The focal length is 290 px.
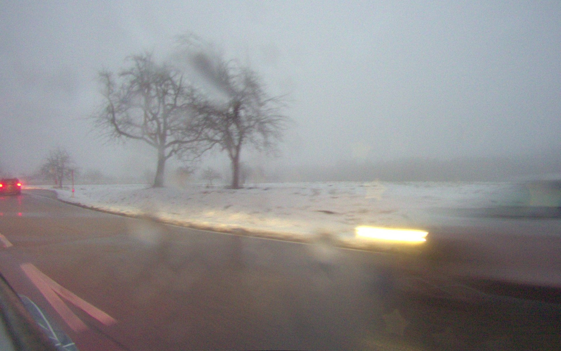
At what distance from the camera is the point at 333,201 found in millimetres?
10567

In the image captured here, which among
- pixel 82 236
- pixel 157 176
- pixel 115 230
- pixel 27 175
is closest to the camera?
pixel 27 175

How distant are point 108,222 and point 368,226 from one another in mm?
9442

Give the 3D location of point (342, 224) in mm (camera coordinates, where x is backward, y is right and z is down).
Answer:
(-9395, 2137, 1570)

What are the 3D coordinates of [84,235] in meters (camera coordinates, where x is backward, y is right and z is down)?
(-8.42, -5.55, 1.70)

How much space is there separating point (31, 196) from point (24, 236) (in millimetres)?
31231

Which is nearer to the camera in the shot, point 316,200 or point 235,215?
point 316,200

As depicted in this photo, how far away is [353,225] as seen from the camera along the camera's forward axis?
9.23m

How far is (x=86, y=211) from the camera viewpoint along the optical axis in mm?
15338

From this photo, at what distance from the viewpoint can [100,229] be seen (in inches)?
374

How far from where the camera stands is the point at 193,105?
8.01 ft

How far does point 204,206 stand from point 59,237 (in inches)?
267

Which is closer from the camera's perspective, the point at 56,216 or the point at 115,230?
the point at 115,230

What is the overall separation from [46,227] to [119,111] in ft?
31.7

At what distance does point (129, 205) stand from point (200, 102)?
1876cm

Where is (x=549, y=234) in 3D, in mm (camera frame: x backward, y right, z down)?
(-2824, 2643, 565)

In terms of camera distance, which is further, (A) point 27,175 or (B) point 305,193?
(B) point 305,193

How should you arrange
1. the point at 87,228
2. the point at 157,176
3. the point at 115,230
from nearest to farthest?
the point at 115,230, the point at 87,228, the point at 157,176

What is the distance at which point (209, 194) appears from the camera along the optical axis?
15690 millimetres

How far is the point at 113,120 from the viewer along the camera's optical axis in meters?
20.8

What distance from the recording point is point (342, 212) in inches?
390

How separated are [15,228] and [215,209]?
710 cm

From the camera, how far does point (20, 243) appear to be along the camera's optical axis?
7328mm
